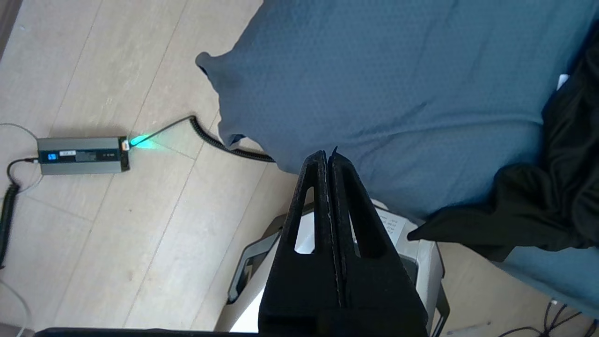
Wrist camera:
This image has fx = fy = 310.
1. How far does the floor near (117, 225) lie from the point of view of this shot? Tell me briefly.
0.993 m or so.
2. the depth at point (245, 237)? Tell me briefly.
1.020 m or so.
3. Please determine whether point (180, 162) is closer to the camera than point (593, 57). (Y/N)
N
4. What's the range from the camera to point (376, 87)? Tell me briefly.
Somewhere near 0.360 m.
